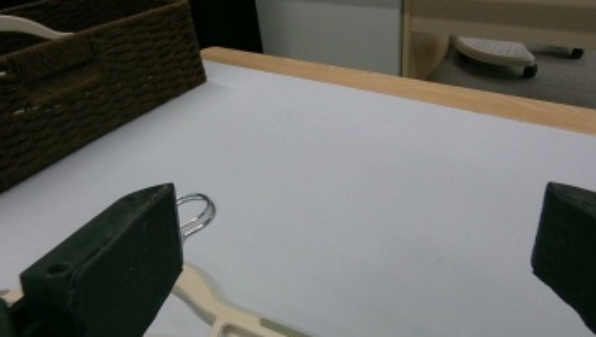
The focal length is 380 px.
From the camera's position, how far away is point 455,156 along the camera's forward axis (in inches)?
14.24

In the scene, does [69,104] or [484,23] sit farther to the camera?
[484,23]

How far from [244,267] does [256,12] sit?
5.004ft

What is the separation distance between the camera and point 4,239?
358 millimetres

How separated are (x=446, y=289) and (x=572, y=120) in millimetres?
303

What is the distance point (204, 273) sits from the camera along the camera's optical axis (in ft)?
0.962

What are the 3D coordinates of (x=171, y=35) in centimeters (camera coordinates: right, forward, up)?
(-16.8, 51.6, 17.8)

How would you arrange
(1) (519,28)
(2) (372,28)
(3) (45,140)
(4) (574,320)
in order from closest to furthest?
(4) (574,320)
(3) (45,140)
(1) (519,28)
(2) (372,28)

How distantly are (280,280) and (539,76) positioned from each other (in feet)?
6.090

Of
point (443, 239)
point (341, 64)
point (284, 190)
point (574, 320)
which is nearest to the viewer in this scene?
point (574, 320)

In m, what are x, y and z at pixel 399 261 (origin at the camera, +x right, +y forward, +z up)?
(0.076, 0.274, -0.069)

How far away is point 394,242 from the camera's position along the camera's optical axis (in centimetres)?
28.9

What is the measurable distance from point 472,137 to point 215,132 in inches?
11.55

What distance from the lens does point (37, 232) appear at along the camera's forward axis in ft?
1.179

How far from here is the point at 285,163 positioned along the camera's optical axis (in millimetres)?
392

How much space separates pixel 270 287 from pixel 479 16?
1369 millimetres

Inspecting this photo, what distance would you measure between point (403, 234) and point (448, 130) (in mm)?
160

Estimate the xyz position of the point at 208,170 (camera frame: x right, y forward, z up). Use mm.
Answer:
(-93, 402, -2)

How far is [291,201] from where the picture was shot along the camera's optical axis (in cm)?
34.4

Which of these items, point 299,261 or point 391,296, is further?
point 299,261

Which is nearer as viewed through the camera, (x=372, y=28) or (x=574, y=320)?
(x=574, y=320)

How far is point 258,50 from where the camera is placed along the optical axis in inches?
66.97

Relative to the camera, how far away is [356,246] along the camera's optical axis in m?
0.292
